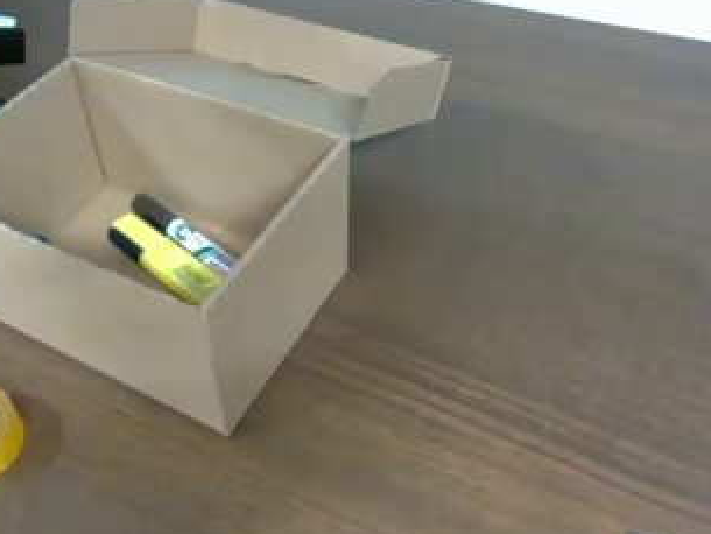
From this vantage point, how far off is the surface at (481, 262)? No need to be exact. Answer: Estimated at 48 cm.
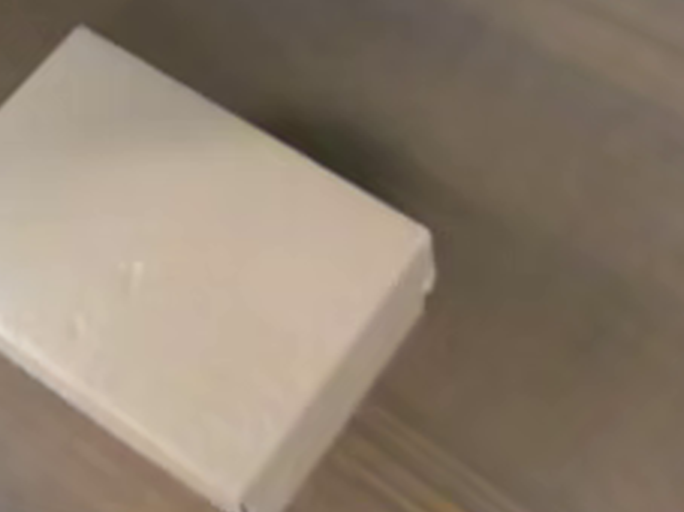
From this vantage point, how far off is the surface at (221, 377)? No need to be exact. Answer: Estimated at 39 cm.
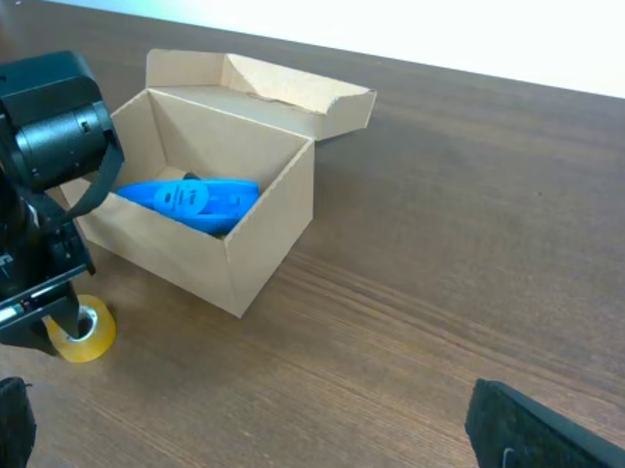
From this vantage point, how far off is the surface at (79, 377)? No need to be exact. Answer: Estimated at 35 cm.
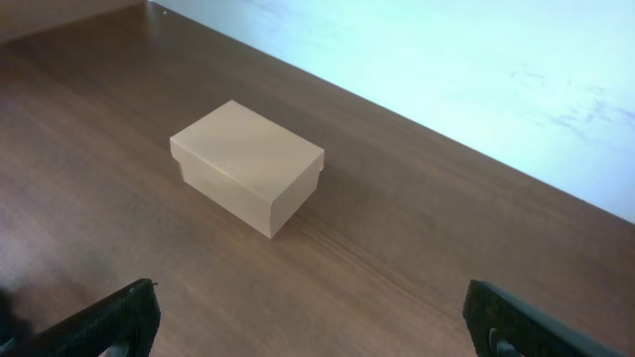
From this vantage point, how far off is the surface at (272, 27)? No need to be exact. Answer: Estimated at 84 cm.
